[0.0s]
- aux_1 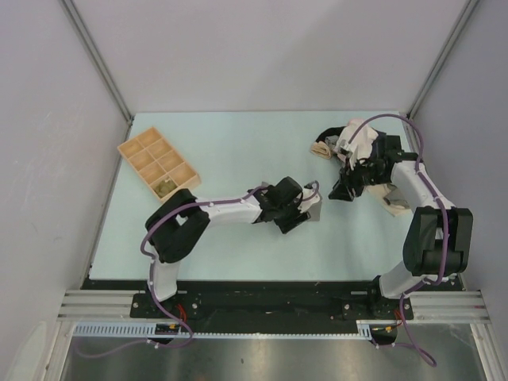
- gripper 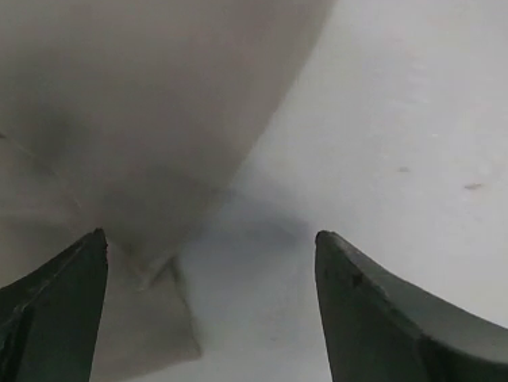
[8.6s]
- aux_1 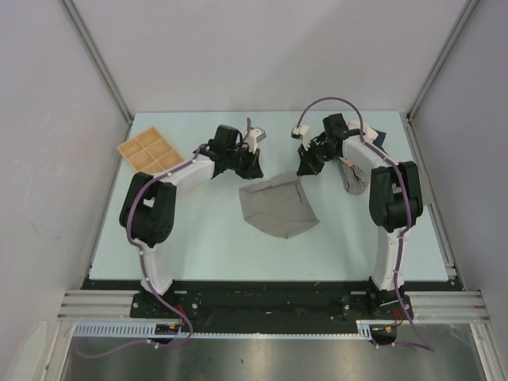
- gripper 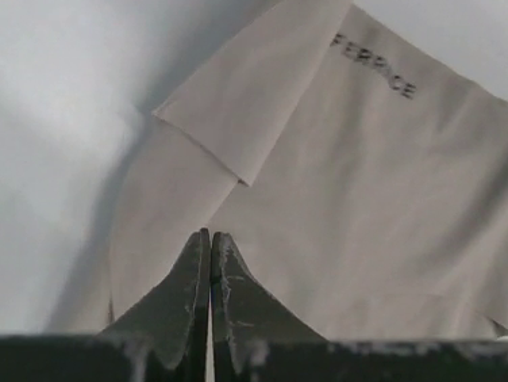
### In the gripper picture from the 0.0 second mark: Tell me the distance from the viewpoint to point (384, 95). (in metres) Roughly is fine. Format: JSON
{"value_m": 0.15}

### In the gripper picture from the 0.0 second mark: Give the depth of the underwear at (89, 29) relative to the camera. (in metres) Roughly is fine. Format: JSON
{"value_m": 0.14}

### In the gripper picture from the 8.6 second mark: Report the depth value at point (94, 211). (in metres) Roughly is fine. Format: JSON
{"value_m": 0.21}

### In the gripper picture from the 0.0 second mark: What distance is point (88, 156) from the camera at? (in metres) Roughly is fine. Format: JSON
{"value_m": 0.15}

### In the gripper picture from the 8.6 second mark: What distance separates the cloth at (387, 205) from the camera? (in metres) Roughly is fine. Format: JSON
{"value_m": 0.27}

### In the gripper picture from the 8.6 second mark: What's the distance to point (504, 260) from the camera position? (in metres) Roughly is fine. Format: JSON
{"value_m": 0.31}

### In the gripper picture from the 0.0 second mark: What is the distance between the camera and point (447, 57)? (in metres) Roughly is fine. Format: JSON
{"value_m": 0.15}

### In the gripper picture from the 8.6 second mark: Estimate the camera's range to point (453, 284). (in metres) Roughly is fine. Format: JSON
{"value_m": 0.29}

